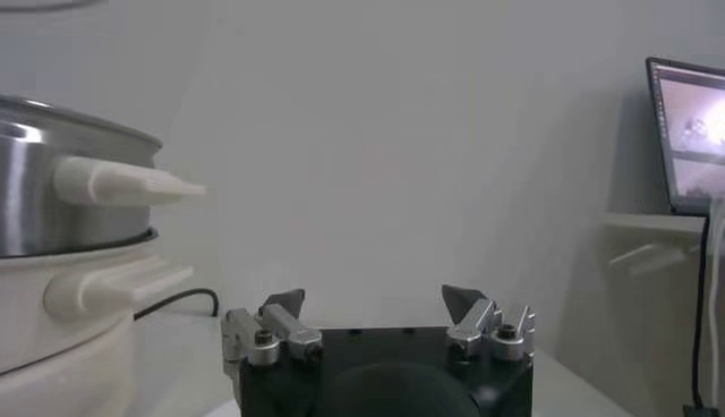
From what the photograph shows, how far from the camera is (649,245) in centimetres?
58.2

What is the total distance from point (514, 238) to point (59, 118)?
627mm

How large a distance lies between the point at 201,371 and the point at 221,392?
50mm

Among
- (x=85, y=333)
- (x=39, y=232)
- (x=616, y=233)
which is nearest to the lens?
(x=39, y=232)

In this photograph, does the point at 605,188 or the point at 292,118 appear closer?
the point at 292,118

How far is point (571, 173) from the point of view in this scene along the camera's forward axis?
2.165ft

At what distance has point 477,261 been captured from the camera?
63.8 cm

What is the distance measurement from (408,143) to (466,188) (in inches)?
4.91

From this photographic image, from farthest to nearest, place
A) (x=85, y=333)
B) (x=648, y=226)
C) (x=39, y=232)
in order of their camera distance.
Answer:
(x=648, y=226), (x=85, y=333), (x=39, y=232)

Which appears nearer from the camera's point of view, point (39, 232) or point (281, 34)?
point (39, 232)

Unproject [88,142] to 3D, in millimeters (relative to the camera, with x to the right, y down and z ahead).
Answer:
(-156, -41, 209)

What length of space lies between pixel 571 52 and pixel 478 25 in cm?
17.8

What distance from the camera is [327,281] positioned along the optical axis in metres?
0.596

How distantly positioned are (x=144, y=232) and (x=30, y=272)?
0.096m

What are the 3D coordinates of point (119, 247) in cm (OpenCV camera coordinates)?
(-15.2, 2.0, 22.9)

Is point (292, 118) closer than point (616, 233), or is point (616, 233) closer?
point (292, 118)

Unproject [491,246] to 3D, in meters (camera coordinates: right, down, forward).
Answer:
(0.216, 0.054, 0.641)

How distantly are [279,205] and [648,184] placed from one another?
67.3 centimetres

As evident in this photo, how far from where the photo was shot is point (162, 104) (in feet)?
1.775

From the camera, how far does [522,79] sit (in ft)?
2.076

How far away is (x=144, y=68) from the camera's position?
1.750 ft

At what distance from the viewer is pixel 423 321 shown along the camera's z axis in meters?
0.626

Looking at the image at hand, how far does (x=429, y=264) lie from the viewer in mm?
624
